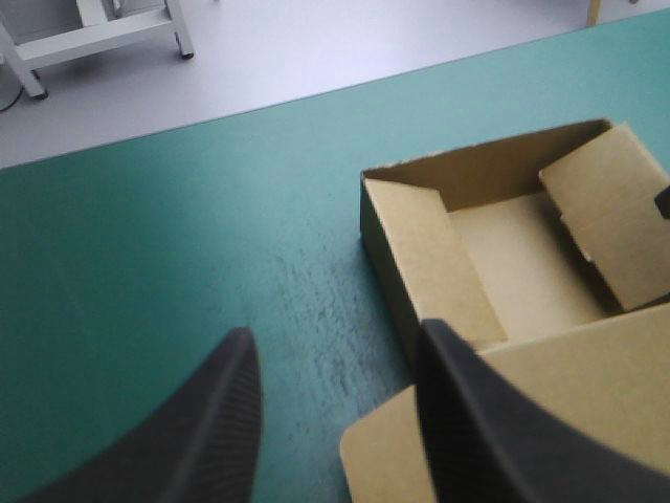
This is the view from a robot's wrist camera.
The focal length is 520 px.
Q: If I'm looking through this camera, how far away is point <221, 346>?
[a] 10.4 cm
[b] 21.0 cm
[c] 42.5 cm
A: a
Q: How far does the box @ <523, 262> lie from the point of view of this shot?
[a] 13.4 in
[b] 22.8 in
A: b
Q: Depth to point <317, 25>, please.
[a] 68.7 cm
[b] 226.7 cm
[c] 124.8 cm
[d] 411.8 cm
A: b
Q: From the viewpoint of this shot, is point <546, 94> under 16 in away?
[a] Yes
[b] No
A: b
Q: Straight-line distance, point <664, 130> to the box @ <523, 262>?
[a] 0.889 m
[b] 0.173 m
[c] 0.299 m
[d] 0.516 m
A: c
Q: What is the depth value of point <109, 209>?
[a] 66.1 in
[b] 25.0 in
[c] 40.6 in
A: b
